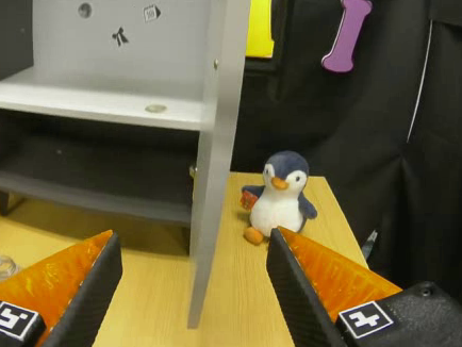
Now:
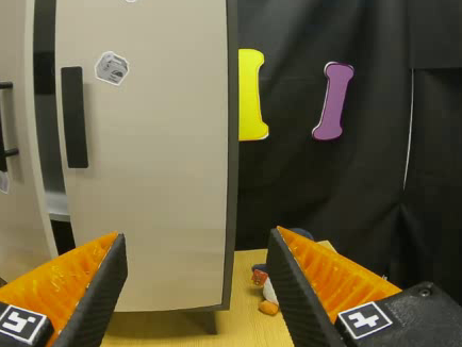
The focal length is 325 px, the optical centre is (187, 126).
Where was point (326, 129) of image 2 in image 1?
[336, 61]
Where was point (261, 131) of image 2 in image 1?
[267, 48]
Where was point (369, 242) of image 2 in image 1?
[366, 189]
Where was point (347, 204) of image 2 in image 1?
[348, 146]
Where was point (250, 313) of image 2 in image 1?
[234, 239]
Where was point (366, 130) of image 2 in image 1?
[377, 71]
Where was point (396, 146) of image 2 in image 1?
[406, 92]
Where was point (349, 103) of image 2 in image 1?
[363, 39]
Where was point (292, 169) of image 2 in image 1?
[296, 96]
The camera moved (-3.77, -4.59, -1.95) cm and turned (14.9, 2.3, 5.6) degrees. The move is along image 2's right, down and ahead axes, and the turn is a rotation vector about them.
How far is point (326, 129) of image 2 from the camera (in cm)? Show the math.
Same point in image 1: (336, 61)
Lens distortion: too large to triangulate
Depth ≈ 99.7 cm
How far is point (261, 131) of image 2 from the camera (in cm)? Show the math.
Same point in image 1: (267, 48)
Lens distortion: too large to triangulate
Depth ≈ 98.7 cm
